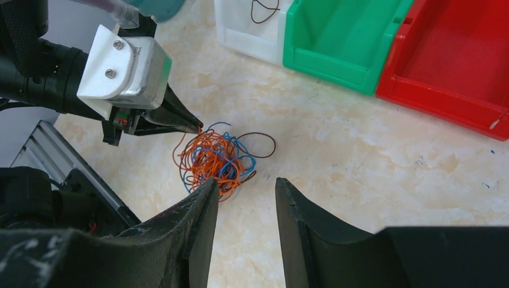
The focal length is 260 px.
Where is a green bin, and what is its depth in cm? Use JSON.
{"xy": [340, 32], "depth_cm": 34.8}
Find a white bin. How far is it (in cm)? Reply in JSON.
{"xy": [255, 39], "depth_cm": 35.0}
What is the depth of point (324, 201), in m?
0.302
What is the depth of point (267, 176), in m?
0.339
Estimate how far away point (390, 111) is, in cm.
29.9
